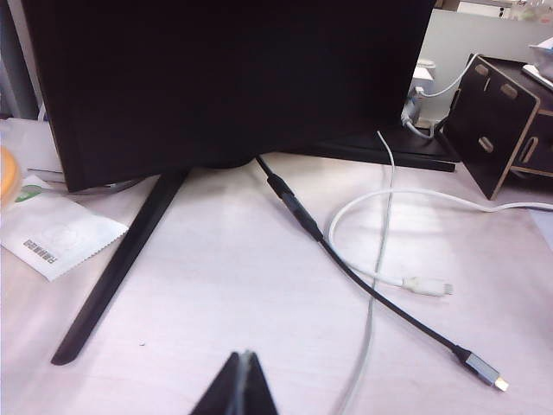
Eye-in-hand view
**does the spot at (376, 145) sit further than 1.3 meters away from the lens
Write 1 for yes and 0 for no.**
0

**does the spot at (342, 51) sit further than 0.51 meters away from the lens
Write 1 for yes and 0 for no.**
0

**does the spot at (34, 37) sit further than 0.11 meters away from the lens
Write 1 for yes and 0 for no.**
1

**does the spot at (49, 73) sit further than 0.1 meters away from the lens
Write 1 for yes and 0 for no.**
1

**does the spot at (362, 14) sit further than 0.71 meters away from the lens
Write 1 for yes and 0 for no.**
0

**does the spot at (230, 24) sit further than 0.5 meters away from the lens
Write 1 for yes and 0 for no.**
0

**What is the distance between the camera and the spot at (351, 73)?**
0.391 meters

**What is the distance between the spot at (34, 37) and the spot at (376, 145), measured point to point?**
0.406 meters

